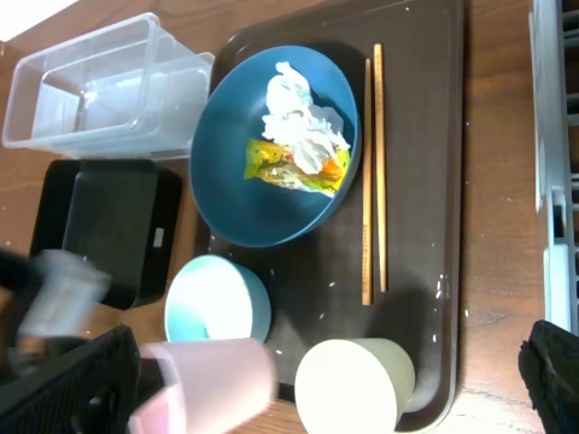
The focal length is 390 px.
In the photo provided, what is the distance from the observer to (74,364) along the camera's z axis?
7.7 cm

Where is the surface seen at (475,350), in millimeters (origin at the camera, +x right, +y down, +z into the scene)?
(147, 105, 295)

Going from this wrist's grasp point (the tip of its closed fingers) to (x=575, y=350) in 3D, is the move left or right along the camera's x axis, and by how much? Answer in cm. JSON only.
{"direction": "right", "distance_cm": 5.1}

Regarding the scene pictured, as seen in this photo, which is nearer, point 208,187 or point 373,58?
point 373,58

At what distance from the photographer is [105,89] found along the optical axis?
643 millimetres

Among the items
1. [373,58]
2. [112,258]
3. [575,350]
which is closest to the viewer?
[575,350]

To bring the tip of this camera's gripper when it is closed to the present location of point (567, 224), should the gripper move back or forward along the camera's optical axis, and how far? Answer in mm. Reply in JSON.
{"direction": "forward", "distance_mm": 115}

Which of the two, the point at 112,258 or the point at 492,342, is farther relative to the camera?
the point at 112,258

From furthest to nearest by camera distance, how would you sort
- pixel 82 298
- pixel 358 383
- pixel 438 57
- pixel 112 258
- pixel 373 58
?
pixel 112 258, pixel 373 58, pixel 438 57, pixel 358 383, pixel 82 298

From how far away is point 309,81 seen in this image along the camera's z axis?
0.41m

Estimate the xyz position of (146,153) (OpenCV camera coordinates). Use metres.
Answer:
(-0.185, -0.083, 0.528)

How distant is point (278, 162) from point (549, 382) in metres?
0.35

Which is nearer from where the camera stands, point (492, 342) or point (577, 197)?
point (577, 197)

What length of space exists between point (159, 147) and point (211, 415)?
328 millimetres

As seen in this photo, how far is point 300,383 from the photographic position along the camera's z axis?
0.934ft

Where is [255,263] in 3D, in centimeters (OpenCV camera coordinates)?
(-3.6, 5.0, 42.9)

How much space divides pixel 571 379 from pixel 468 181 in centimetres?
26.7

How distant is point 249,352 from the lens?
1.015ft

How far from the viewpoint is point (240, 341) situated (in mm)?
320

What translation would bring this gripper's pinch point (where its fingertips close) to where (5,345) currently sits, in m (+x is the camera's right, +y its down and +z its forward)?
(-0.165, 0.037, 0.136)

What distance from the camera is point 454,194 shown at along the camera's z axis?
31.9 centimetres

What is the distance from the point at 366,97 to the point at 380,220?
0.12 metres

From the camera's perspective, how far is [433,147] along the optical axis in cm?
33.5

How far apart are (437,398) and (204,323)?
257mm

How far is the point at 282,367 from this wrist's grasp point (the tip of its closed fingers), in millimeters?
317

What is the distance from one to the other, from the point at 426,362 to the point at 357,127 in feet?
0.67

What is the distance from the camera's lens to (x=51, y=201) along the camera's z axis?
63.5cm
